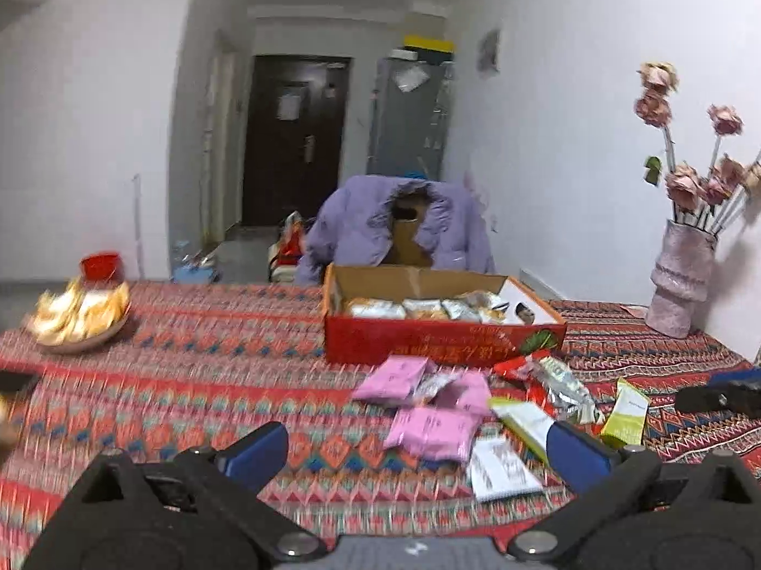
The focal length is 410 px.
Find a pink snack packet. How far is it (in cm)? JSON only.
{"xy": [435, 435], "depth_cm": 37.3}
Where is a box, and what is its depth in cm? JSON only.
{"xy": [354, 341], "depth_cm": 49.4}
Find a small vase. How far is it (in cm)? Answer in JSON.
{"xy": [684, 265], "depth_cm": 69.8}
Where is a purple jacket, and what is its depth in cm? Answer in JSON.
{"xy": [350, 233], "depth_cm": 132.8}
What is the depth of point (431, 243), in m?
1.349
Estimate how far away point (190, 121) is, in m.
2.458
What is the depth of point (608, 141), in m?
1.150
